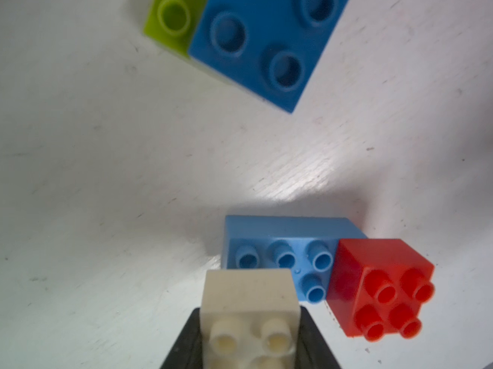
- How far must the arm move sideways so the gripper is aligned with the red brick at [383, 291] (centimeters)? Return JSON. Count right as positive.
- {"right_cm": 5.4}
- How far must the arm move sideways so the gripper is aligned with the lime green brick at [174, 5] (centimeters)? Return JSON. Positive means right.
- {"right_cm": -2.3}
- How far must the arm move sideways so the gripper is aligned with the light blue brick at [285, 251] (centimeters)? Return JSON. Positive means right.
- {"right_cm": 1.4}
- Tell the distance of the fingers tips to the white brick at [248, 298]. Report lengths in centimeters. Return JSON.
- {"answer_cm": 1.9}
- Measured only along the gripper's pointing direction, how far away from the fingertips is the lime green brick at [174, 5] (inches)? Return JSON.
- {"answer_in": 1.0}
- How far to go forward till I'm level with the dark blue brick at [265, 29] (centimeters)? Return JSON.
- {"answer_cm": 0.9}
